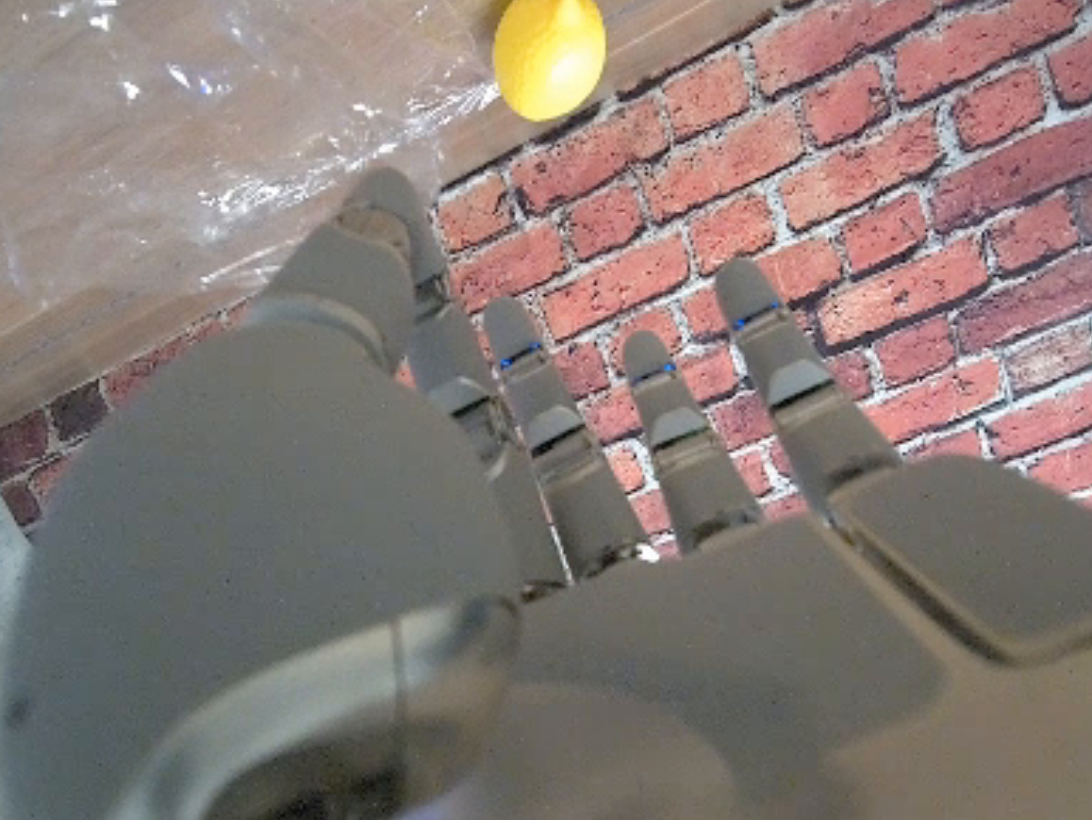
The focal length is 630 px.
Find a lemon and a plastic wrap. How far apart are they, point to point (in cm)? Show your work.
Lemon: at (550, 32), depth ≈ 31.5 cm
Plastic wrap: at (253, 69), depth ≈ 27.6 cm
Gap in the image plane ≈ 13.6 cm
Depth gap = 31.5 − 27.6 = 3.9 cm
Distance = √(gap in the image plane² + depth gap²) = √(13.6² + 3.9²) = 14.1 cm
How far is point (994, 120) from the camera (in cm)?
68.5
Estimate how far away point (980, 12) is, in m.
0.663
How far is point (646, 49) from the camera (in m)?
0.579
